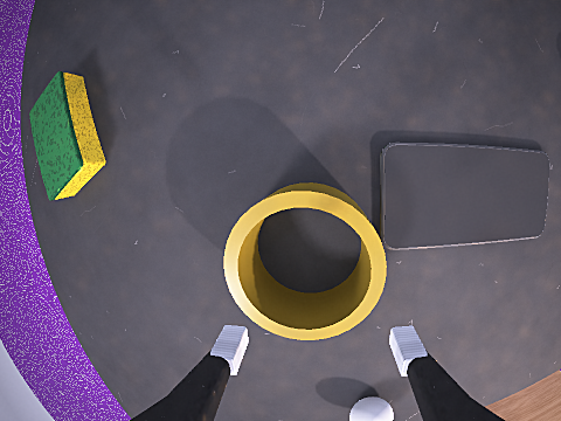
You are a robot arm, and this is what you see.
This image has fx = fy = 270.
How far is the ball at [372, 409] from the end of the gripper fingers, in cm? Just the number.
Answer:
17.1
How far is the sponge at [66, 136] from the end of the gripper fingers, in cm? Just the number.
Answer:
24.4
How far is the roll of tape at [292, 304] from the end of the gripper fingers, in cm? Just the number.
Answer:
8.8
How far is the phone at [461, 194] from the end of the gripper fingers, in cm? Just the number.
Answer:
14.2
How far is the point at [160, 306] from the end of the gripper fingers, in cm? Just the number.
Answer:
19.2
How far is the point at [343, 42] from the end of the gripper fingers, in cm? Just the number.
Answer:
18.2
